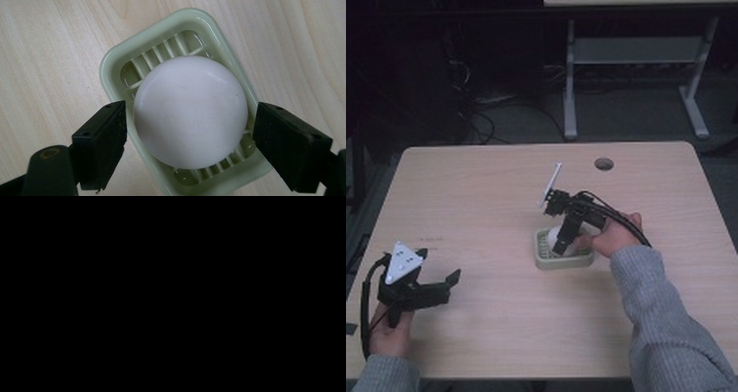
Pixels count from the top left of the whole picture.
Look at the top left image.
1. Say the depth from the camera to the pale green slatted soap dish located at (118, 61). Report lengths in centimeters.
11.7 centimeters
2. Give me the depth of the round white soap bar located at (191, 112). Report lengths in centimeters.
9.4 centimeters
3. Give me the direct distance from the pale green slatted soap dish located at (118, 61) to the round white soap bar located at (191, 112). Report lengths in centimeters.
6.0 centimeters
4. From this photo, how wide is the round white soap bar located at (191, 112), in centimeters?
6.2 centimeters
